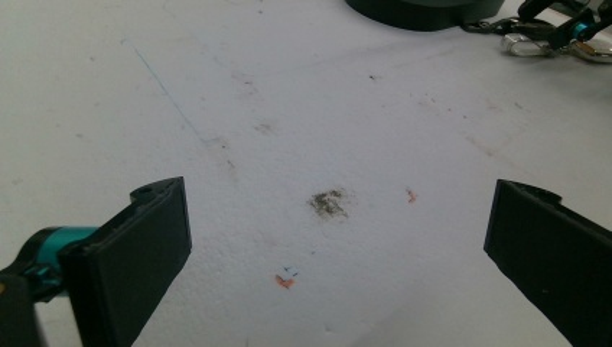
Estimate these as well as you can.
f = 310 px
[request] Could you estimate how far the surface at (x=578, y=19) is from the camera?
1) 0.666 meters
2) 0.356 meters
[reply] 2) 0.356 meters
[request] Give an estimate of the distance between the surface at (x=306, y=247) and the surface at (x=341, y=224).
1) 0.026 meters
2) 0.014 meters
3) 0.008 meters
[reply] 1) 0.026 meters
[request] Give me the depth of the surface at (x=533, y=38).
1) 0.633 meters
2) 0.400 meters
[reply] 2) 0.400 meters
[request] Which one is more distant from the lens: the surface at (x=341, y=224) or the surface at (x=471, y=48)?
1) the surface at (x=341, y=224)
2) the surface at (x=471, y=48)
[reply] 2) the surface at (x=471, y=48)
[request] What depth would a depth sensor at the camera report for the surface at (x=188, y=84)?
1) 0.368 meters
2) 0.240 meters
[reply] 2) 0.240 meters
